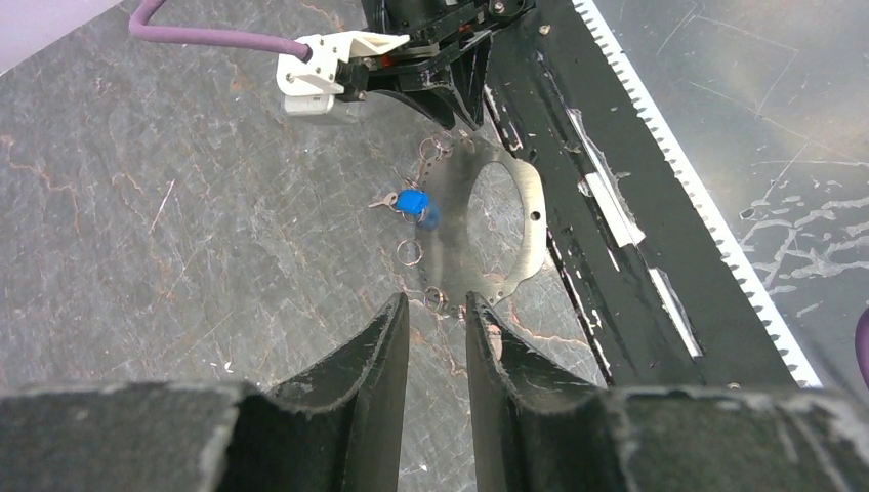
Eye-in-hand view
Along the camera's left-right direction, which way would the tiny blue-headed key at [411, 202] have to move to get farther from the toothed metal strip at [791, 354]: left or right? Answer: Left.
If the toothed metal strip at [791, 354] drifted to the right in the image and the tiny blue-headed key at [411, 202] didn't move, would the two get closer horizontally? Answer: No.
